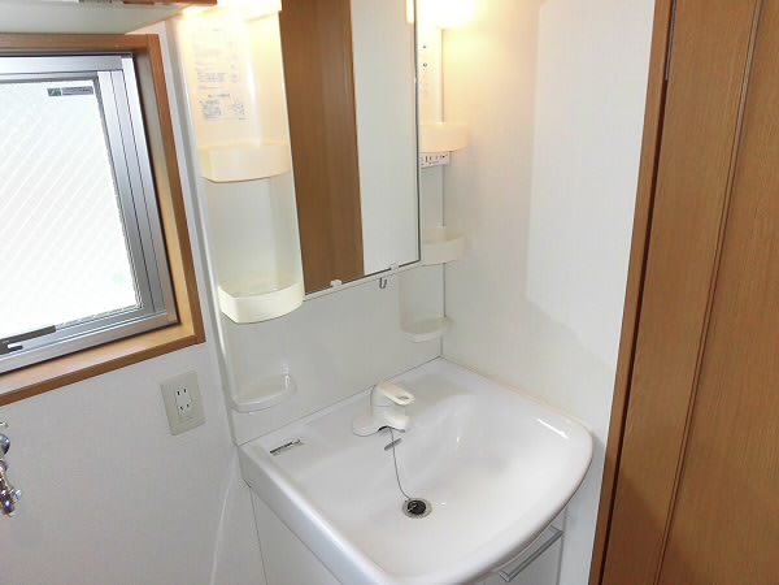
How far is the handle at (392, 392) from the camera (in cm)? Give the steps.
Endpoints: (376, 385), (413, 402)
Actual size ≈ 8.9 cm
Size in pixels = √((413 - 376)² + (402 - 385)²) = 41 px
Focal length ≈ 540 px
Depth = focal length × actual size / size in pixels = 540 × 8.9 / 41 = 117.2 cm
